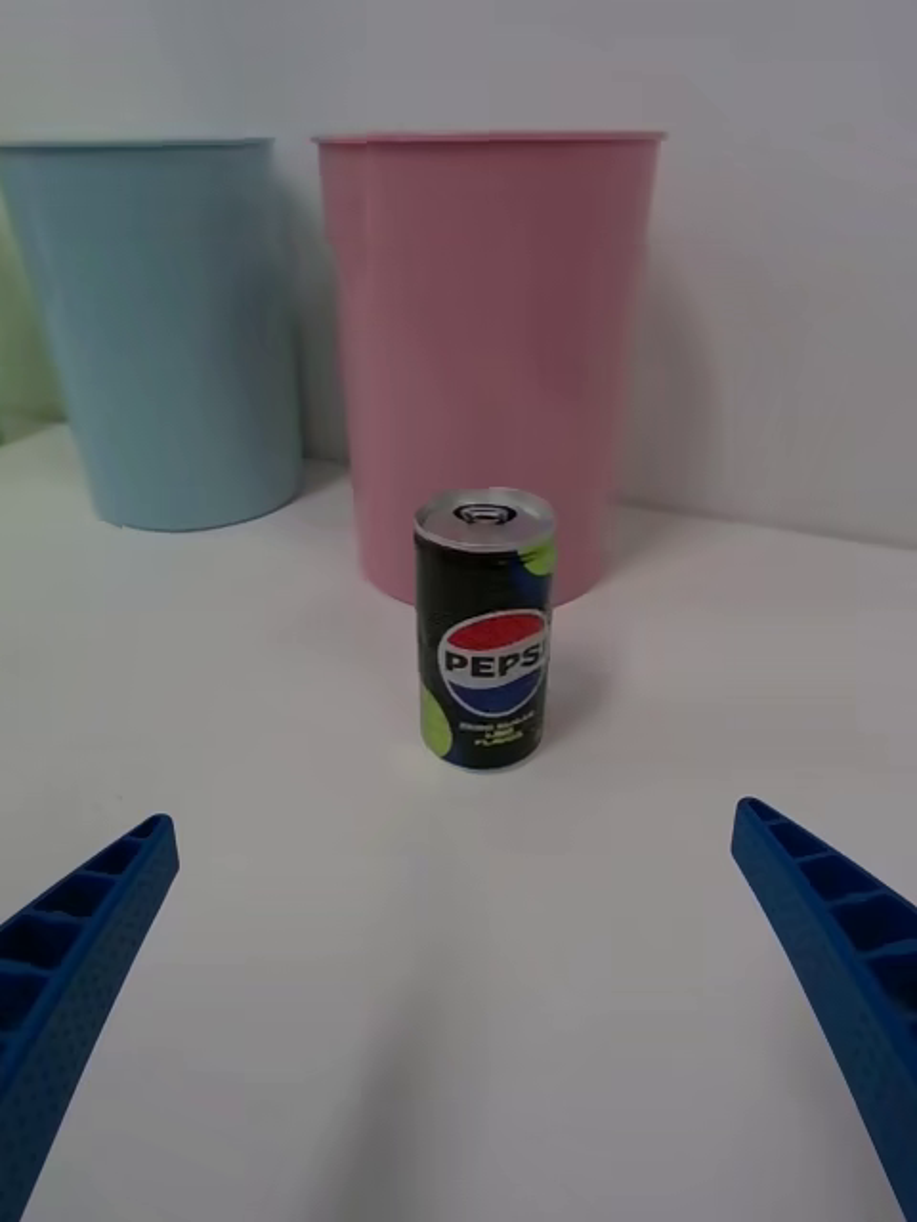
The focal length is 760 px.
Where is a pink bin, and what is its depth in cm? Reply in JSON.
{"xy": [490, 344], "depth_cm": 33.3}
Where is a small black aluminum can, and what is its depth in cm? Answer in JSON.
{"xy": [486, 631], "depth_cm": 26.8}
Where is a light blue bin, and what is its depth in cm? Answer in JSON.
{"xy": [169, 325], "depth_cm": 43.0}
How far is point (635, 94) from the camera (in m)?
0.41
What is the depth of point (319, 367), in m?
0.57
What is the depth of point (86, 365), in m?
0.44
